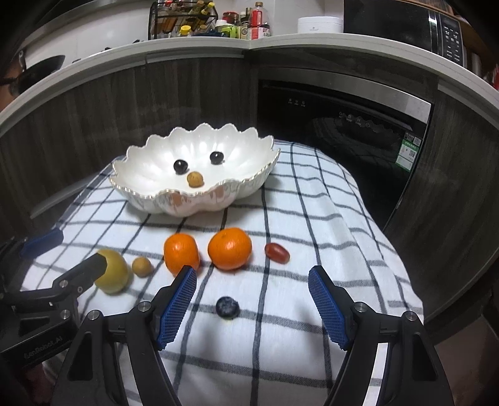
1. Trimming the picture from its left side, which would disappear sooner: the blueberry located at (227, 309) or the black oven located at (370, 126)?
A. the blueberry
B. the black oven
A.
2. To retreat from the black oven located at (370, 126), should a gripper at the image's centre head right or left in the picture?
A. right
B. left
B.
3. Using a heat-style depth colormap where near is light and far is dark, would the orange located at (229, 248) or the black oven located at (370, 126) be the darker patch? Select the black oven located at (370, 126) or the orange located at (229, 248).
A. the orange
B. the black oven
B.
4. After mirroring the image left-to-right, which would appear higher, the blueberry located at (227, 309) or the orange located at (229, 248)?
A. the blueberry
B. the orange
B.
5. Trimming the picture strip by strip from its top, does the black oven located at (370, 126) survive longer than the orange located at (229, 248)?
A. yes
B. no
B.
